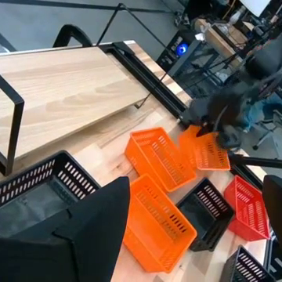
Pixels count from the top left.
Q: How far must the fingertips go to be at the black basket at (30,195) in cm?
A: 37.1 centimeters.
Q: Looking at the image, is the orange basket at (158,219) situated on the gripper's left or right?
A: Left.
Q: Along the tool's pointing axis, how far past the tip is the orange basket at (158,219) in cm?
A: 33.4 centimeters.
